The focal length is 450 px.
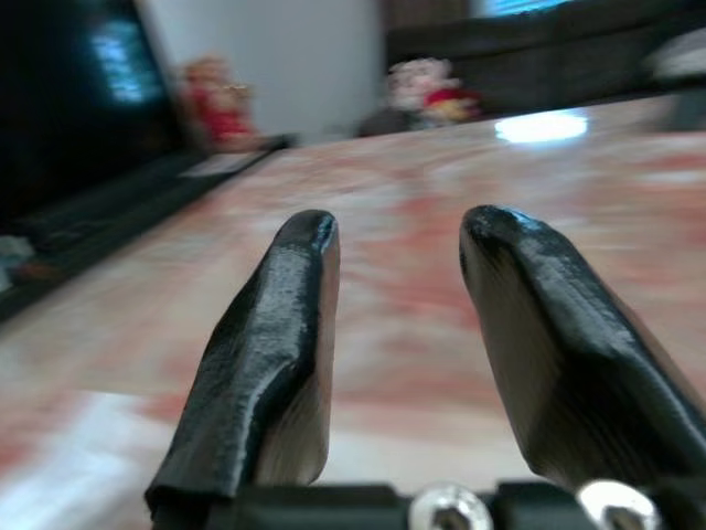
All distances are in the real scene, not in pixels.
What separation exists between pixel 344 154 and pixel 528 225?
2.041 feet

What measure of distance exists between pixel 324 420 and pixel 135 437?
0.192 meters

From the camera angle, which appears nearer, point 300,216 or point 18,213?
point 300,216

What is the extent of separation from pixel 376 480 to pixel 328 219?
0.387 ft

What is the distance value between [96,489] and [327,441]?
0.577 ft

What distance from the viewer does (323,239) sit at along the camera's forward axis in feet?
0.260

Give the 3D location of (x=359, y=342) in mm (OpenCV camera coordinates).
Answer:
(4, 46, 254)

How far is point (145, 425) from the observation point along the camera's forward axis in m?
0.225

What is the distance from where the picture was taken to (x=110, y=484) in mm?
195

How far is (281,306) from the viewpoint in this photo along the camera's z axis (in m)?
0.061

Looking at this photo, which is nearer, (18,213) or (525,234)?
(525,234)

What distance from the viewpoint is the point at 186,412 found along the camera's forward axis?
6.1cm

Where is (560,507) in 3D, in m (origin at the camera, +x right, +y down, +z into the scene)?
(0.022, 0.026, 0.048)

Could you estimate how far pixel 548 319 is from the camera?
0.198 ft

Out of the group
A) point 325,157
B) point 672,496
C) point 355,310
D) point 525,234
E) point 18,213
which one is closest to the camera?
point 672,496

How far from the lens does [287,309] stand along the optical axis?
2.39 inches

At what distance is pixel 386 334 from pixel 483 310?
6.74 inches

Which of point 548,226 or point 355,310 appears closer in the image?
point 548,226

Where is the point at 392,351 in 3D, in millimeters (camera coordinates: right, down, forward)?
(21, 48, 241)

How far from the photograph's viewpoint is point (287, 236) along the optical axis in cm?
7.8

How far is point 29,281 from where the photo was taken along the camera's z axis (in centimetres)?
78.4

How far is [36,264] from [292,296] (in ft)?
3.075

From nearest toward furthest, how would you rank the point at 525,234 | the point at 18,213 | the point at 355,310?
the point at 525,234
the point at 355,310
the point at 18,213
